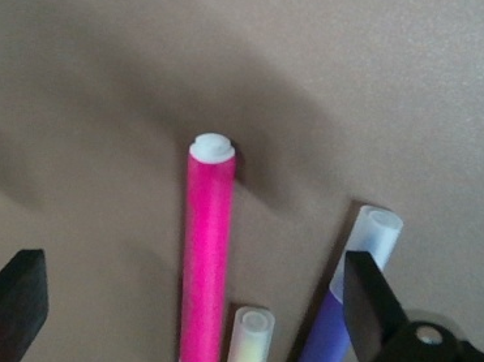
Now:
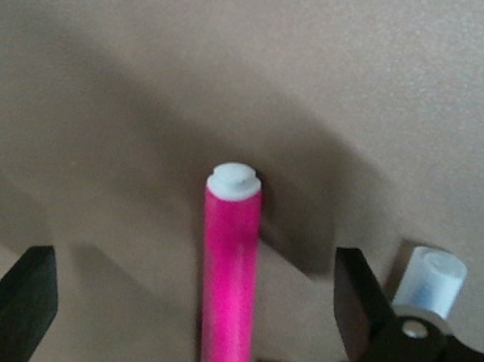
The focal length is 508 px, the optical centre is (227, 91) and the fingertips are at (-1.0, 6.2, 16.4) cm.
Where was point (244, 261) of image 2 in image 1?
[220, 220]
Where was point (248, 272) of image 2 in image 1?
[223, 231]
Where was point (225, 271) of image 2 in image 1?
[203, 230]
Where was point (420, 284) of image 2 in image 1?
[365, 235]
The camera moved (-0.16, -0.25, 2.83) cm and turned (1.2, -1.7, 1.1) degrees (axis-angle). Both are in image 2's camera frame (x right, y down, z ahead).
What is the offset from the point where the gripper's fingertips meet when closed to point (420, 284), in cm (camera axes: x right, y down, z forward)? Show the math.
In image 1: (365, 235)
Lens distortion: small
Without the rotation = (365, 235) rotated by (-1.2, 1.7, -1.1) degrees = (385, 245)
Parallax in y = 245 - 284 = -39 px
Pixels from centre = 245 - 91 = 154 px
Depth = (focal length * move down - pixels from centre * move ahead) / parallax = (508 * (-0.25) - 154 * 2.83) / (-39) = (-127 - 435.82) / (-39) = -562.82 / (-39) = 14.4 cm
Right of the camera = (x - centre x) * depth / focal length = (420 - 227) * 14.4 / 508 = 5.5 cm
Down from the camera = (y - centre y) * depth / focal length = (284 - 91) * 14.4 / 508 = 5.5 cm
From the fingertips = (right, down, depth) - fingertips = (5.5, 5.5, 14.4) - (-1.0, 6.2, 16.4) = (6.5, -0.7, -2.0) cm
Is that point where the fingertips would close? no
